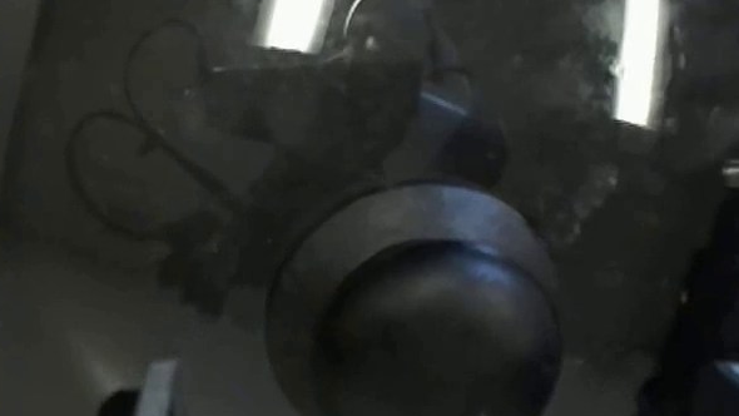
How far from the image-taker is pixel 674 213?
0.657 feet

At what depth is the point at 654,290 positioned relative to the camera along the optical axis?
201mm

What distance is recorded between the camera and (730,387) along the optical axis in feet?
0.508

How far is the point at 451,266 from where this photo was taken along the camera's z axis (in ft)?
0.530

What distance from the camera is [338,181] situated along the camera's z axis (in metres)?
0.184
